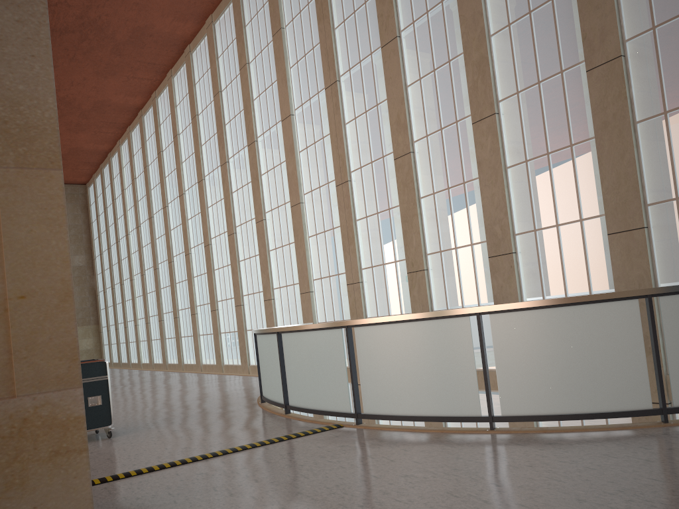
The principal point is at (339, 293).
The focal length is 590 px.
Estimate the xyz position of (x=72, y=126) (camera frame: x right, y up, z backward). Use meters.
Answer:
(-18.91, 11.77, -41.57)

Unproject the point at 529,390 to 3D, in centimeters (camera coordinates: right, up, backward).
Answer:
(261, -134, -806)

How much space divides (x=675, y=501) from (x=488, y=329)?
1063cm

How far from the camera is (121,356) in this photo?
5011 cm

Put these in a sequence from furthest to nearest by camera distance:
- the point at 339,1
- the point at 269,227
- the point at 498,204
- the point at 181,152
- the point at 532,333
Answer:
the point at 181,152, the point at 269,227, the point at 339,1, the point at 498,204, the point at 532,333

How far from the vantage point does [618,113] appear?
39.1 feet

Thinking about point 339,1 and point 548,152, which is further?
point 339,1

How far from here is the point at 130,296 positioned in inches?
1824

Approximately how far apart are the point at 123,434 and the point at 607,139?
11.6 m

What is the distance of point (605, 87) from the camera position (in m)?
12.1

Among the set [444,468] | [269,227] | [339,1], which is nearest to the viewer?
[444,468]

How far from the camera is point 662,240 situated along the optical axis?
1153 cm

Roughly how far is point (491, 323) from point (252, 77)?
21.0 m

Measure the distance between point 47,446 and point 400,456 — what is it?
13.4ft

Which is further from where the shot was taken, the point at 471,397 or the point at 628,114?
the point at 628,114

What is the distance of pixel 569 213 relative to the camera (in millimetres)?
13200

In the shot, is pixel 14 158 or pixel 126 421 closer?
pixel 14 158

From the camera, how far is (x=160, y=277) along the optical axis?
3929 cm

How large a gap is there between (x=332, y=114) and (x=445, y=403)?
1439cm

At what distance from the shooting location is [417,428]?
29.3 feet

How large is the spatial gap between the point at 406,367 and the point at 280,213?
16.6 meters

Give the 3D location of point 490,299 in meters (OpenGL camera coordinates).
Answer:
(3.94, -0.16, -15.32)

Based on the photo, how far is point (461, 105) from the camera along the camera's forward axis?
15693 mm
